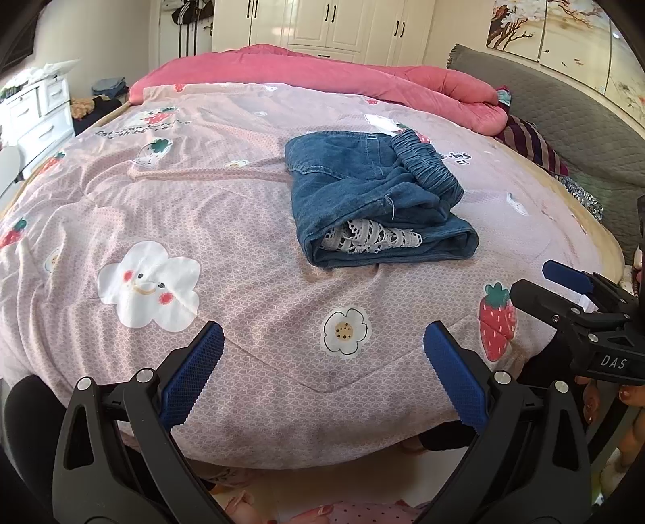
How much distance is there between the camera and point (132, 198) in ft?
0.692

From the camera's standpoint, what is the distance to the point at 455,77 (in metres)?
0.827

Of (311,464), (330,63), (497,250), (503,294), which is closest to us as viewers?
(311,464)

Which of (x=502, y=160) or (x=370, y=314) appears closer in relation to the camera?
(x=370, y=314)

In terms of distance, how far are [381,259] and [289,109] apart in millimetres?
454

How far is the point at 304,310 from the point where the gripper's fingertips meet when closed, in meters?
0.033

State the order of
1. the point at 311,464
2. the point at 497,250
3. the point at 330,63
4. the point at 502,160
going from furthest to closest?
the point at 330,63 > the point at 502,160 > the point at 497,250 > the point at 311,464

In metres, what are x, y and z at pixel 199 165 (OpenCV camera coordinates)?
(-0.160, -0.120, 0.281)

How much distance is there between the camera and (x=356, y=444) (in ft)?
0.478

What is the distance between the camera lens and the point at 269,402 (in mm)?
131

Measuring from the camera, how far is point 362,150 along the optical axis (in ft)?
0.859

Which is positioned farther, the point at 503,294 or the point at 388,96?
the point at 388,96

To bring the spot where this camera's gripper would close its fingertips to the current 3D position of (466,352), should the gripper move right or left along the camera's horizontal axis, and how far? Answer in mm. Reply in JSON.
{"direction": "right", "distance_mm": 56}

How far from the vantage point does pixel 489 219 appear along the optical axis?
0.276 meters

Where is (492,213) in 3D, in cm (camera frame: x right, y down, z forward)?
(24.2, -6.3, 28.9)

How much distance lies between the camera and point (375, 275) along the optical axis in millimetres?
188

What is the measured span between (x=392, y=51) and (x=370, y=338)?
3.138 metres

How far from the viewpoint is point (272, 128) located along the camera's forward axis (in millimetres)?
376

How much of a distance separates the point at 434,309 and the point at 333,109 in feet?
1.664

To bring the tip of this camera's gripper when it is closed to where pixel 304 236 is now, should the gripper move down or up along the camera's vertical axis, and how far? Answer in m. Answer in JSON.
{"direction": "up", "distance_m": 0.049}

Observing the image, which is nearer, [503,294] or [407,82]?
[503,294]

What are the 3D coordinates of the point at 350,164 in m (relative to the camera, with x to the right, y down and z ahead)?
(0.027, -0.090, 0.229)

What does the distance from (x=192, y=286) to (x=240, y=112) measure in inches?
17.06

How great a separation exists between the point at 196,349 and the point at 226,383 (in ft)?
0.213

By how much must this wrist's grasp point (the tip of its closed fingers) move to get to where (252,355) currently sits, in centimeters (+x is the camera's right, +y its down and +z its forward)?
(-4.3, 2.6, 1.1)

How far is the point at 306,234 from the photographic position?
167 millimetres

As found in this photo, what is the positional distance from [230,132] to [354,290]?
0.336 meters
